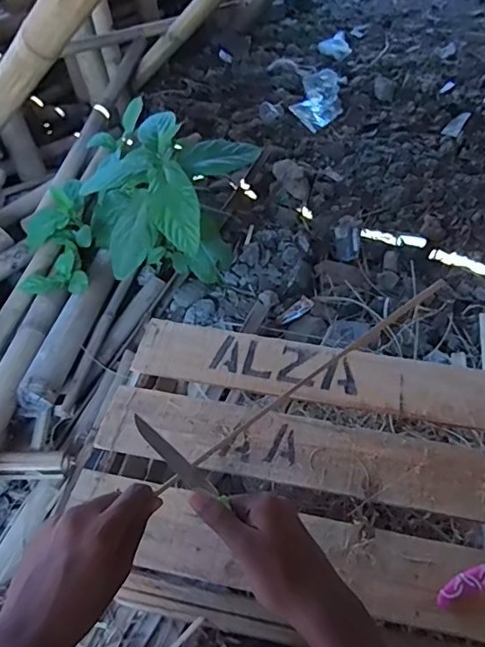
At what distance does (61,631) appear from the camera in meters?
0.326

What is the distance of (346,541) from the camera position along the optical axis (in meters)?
0.525

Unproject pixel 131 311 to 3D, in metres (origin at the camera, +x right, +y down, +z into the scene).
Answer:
(-0.282, -0.028, 1.267)

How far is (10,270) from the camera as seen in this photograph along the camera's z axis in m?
1.276

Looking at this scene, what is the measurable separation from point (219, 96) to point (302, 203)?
2.569ft

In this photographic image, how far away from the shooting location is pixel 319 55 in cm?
232.4

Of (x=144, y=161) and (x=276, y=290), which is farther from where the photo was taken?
(x=276, y=290)

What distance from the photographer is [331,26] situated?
2.502m

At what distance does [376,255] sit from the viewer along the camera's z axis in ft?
4.639

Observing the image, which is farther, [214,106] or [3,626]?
[214,106]

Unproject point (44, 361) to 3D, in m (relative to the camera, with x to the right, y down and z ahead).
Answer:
(-0.416, 0.081, 1.044)

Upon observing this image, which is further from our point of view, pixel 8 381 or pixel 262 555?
pixel 8 381

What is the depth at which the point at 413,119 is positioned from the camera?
190.0 centimetres

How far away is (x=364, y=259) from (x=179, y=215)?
1.837ft

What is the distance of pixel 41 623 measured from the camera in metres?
0.323

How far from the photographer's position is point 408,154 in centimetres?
170.7

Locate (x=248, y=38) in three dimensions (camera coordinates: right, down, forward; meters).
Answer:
(0.029, -1.325, 2.416)

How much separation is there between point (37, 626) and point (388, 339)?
1.016 meters

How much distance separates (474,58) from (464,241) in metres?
1.259

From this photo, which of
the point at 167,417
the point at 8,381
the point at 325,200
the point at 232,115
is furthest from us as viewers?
the point at 232,115

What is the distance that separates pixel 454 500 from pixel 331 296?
82.8 cm

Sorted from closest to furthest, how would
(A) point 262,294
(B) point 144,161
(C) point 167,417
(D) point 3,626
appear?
(D) point 3,626 < (C) point 167,417 < (B) point 144,161 < (A) point 262,294

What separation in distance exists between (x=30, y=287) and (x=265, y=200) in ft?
2.556
